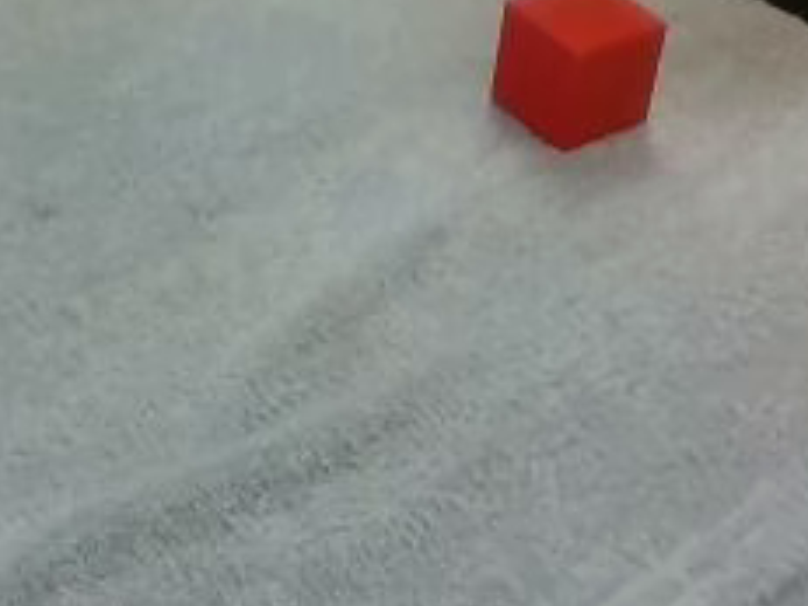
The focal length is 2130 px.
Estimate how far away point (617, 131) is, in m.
0.718
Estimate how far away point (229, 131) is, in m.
0.705
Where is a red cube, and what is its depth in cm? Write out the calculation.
Pixel: (575, 71)
Edge pixels: (500, 46), (655, 76)
Apparent span = sqrt((655 - 500)^2 + (76 - 46)^2) = 158 px
Physical span ≈ 5.2 cm
Depth = focal length * physical span / apparent span = 2130 * 5.2 / 158 = 70.1 cm
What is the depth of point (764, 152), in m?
0.715
